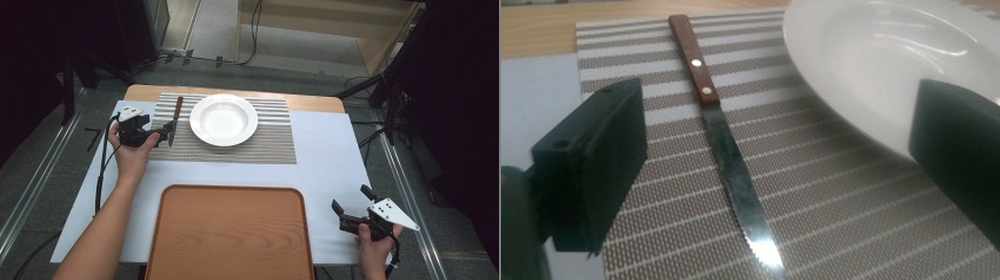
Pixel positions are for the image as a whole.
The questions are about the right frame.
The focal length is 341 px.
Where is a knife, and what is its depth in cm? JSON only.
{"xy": [720, 132], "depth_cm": 20.5}
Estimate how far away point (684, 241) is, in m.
0.159
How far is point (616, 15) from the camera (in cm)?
30.8
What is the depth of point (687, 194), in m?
0.176
